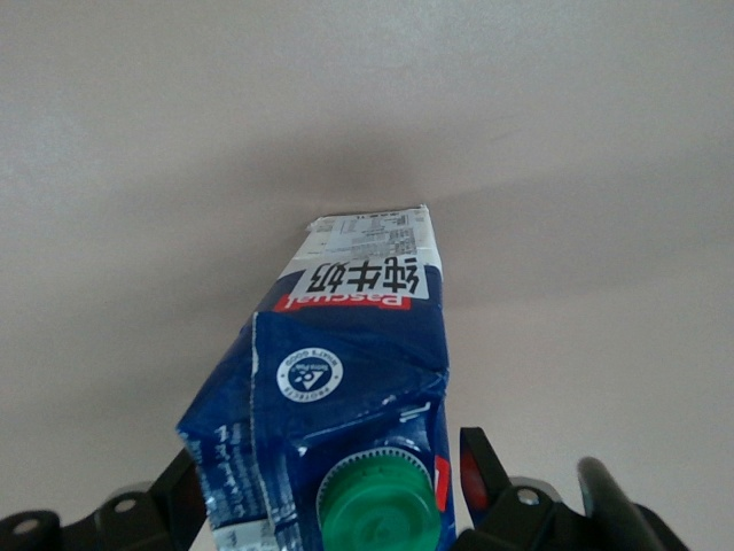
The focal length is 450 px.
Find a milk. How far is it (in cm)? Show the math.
Pixel: (344, 346)
Edge pixels: (202, 387), (448, 377)
Apparent size = √((448 - 202)² + (387 - 377)²) = 246 px
Real size ≈ 6.7 cm
Depth = focal length · real size / apparent size = 450 · 6.7 / 246 = 12.3 cm
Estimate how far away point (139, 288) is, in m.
0.314
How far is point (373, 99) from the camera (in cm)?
26.2
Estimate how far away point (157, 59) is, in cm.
25.6
